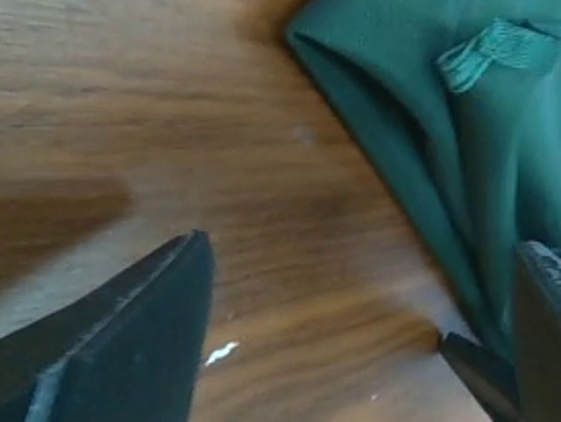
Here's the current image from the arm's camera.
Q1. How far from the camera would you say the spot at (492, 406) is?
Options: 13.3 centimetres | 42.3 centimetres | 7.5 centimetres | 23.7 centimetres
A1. 23.7 centimetres

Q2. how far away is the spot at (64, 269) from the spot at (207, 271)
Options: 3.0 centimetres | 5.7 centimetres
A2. 3.0 centimetres

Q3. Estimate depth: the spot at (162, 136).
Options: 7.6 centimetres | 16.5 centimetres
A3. 16.5 centimetres

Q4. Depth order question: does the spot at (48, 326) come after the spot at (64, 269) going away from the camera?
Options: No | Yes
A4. No

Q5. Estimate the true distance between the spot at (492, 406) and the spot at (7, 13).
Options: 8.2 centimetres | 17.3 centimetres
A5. 17.3 centimetres

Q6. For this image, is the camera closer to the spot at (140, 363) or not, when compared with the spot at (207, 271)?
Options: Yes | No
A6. Yes

